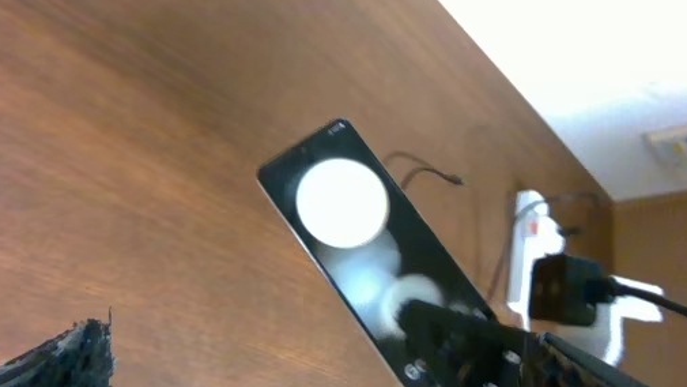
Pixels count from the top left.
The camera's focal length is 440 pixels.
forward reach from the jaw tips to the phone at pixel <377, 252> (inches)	6
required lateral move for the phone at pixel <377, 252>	right
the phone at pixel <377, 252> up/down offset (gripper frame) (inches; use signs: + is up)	-3
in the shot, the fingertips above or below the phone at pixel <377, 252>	below
